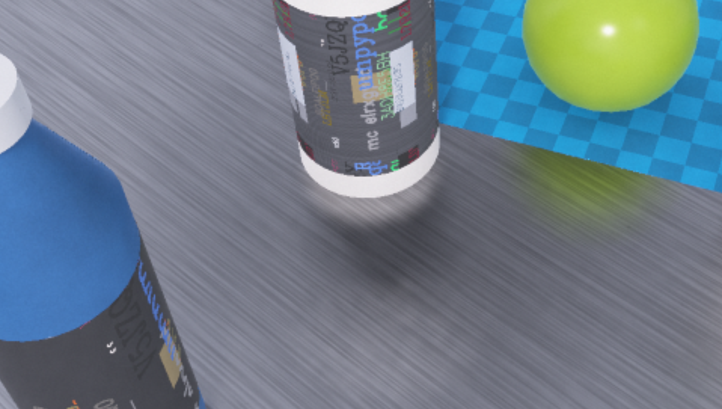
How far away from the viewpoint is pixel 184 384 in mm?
392

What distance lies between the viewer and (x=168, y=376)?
0.375 m

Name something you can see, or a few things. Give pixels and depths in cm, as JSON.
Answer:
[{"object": "bottle", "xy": [353, 2], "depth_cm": 40.0}]

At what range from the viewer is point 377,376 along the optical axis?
43.1 centimetres

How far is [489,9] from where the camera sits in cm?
56.5

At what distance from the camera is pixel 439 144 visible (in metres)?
0.506

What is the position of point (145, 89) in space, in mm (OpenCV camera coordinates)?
(-110, -59, 547)

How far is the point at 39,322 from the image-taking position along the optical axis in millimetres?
315

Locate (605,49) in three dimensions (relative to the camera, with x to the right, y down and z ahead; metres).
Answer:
(0.106, -0.067, 0.459)

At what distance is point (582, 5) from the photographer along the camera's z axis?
460 millimetres

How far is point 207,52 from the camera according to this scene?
0.562 meters
